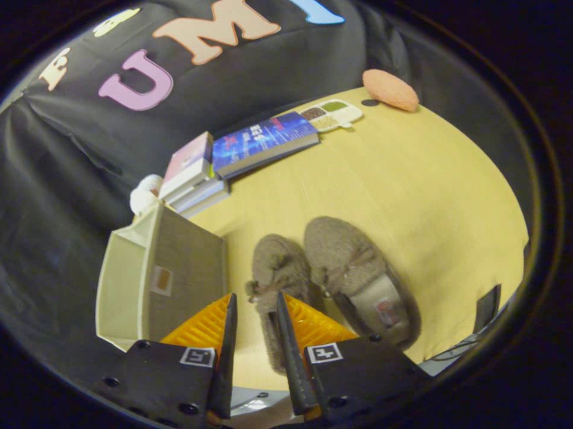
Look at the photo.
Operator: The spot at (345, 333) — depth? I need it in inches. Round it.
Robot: 3
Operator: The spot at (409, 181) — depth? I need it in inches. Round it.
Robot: 12
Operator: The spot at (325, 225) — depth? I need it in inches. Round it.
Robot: 10
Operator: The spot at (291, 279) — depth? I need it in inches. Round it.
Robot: 9
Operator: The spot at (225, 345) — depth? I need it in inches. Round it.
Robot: 3
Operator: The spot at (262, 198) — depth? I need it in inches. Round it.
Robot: 17
